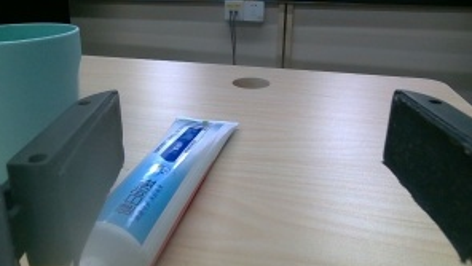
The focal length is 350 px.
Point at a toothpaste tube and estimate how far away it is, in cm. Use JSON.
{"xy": [145, 204], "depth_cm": 16.3}
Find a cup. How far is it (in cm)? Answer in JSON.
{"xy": [7, 64], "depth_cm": 19.6}
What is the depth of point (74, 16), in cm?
165.2
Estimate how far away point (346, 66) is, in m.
1.45
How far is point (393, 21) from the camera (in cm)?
134.7
